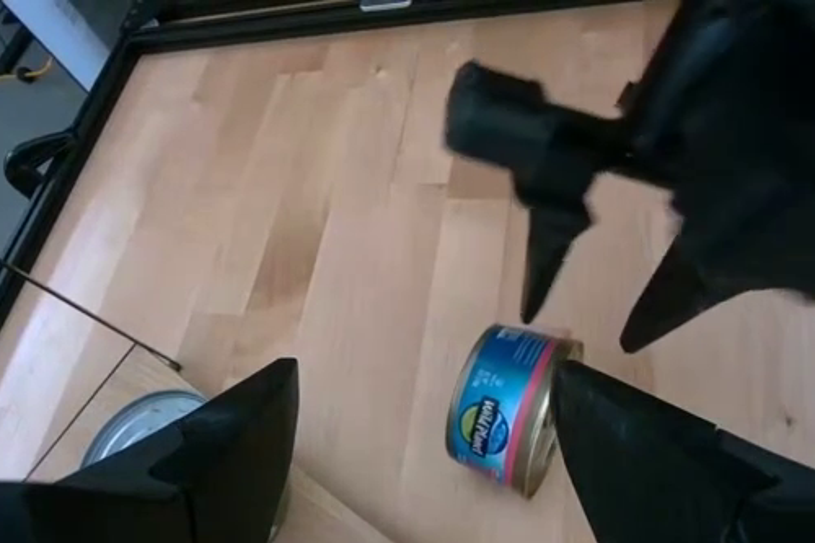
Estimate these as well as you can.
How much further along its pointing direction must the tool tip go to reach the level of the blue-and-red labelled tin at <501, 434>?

0.110 m from the fingertips.

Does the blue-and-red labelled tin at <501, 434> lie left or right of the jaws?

Going by the photo, right.

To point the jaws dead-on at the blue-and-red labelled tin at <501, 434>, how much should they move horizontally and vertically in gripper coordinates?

It's 0.048 m to the right and 0.085 m down.

